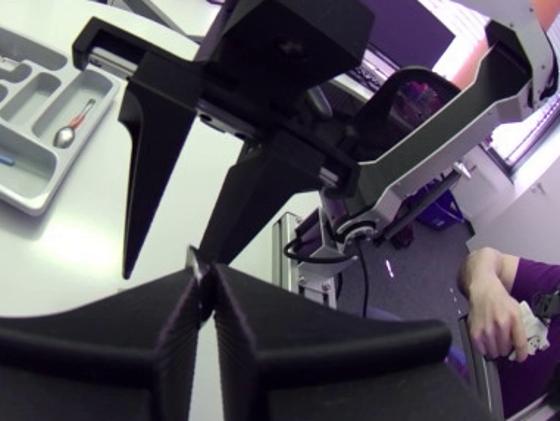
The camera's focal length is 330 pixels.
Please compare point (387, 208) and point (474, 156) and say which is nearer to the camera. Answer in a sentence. Between point (387, 208) and point (474, 156), the one more in the foreground is point (387, 208).
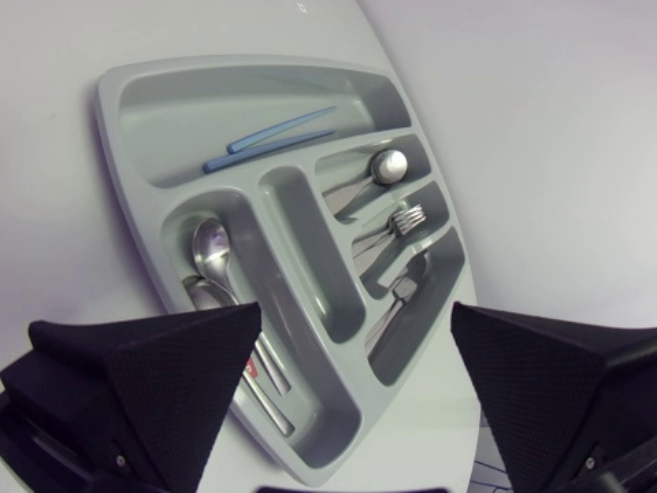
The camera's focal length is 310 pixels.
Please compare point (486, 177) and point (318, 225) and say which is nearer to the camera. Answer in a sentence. Between point (486, 177) and point (318, 225), the one more in the foreground is point (318, 225).
